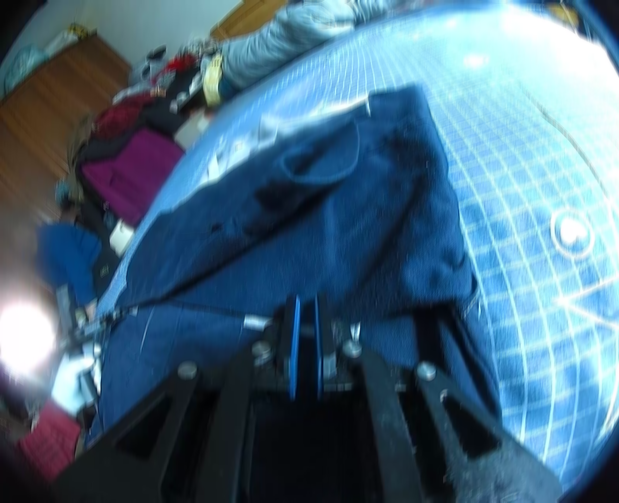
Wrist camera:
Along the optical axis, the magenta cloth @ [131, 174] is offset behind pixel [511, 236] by 85.2 cm.
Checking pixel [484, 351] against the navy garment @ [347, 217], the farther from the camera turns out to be the navy garment @ [347, 217].
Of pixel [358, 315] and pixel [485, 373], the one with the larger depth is pixel [358, 315].
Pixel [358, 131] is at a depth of 17.8 cm.
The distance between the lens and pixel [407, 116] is 14.8 cm.
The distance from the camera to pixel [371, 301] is 10.8 cm.
